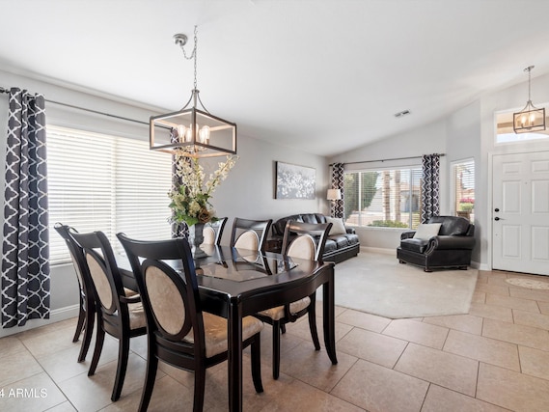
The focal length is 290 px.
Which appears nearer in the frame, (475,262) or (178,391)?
(178,391)

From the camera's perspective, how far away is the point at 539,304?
10.6 feet

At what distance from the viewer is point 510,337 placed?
2473mm

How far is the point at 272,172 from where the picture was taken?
5.80m

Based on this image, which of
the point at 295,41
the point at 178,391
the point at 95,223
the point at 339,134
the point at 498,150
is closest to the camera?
the point at 178,391

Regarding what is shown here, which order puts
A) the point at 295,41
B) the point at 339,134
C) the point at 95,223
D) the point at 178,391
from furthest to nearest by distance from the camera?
the point at 339,134, the point at 95,223, the point at 295,41, the point at 178,391

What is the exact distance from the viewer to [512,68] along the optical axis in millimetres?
4004

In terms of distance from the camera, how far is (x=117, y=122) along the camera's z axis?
11.4 feet

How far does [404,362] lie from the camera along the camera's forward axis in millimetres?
2136

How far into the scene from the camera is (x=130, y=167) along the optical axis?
3.68m

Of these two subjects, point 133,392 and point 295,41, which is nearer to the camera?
point 133,392

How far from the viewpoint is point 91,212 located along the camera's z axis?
3320 millimetres

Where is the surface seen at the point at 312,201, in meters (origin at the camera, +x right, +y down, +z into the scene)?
(0.93, -0.12, 7.10)

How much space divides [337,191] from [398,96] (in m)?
3.00

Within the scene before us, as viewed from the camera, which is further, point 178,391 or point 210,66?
point 210,66

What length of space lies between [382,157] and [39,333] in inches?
260

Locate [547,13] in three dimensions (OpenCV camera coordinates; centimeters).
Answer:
(275, -193, 282)

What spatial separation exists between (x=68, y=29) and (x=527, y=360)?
4239mm

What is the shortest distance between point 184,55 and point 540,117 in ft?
15.9

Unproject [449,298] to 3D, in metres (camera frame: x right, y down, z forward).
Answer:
(2.14, 1.13, 3.47)

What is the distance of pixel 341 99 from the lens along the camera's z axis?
4226mm

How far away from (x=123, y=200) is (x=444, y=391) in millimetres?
3635

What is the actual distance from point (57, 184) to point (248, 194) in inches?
109
